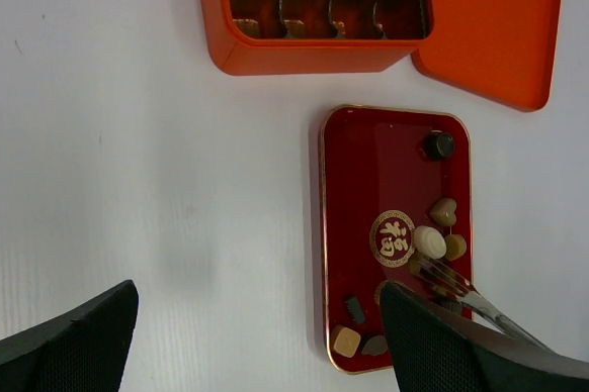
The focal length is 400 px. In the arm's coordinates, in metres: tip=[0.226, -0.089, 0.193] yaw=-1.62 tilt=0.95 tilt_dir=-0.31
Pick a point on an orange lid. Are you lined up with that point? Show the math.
Orange lid: at (490, 47)
Spot straight below the gripper: (185, 273)
Error right in the image ≈ 0.323 m
Error up in the image ≈ 0.238 m
Image right, in the arm's axes = (cos(yaw), sin(yaw)) = (cos(-1.62), sin(-1.62)) = (-0.049, -0.999)
Image up, in the arm's axes = (-sin(yaw), cos(yaw)) = (0.999, -0.049)
Move = error right * image right + error up * image up = 0.323 * (-0.049, -0.999) + 0.238 * (0.999, -0.049) = (0.222, -0.334) m
Target = tip + move = (0.226, -0.089) + (0.222, -0.334) = (0.448, -0.423) m
Distance to move = sqrt(0.222^2 + (-0.334)^2) = 0.401 m
Lined up (within 0.02 m)? 0.401 >= 0.02, so no
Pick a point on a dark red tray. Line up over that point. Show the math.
Dark red tray: at (377, 171)
Spot straight below the gripper: (185, 273)
Error right in the image ≈ 0.181 m
Error up in the image ≈ 0.094 m
Image right, in the arm's axes = (cos(yaw), sin(yaw)) = (cos(-1.62), sin(-1.62)) = (-0.049, -0.999)
Image up, in the arm's axes = (-sin(yaw), cos(yaw)) = (0.999, -0.049)
Move = error right * image right + error up * image up = 0.181 * (-0.049, -0.999) + 0.094 * (0.999, -0.049) = (0.085, -0.185) m
Target = tip + move = (0.226, -0.089) + (0.085, -0.185) = (0.311, -0.274) m
Distance to move = sqrt(0.085^2 + (-0.185)^2) = 0.204 m
Lined up already (within 0.02 m)? 0.204 >= 0.02, so no
